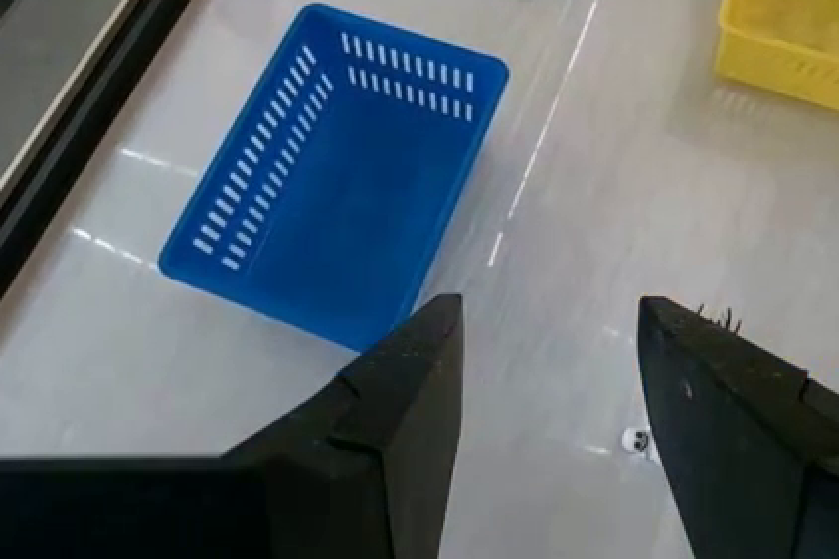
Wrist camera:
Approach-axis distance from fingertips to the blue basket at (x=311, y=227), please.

22.4 centimeters

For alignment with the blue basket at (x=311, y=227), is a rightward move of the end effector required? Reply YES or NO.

NO

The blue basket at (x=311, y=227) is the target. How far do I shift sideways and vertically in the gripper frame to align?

left 10.9 centimeters, down 7.0 centimeters

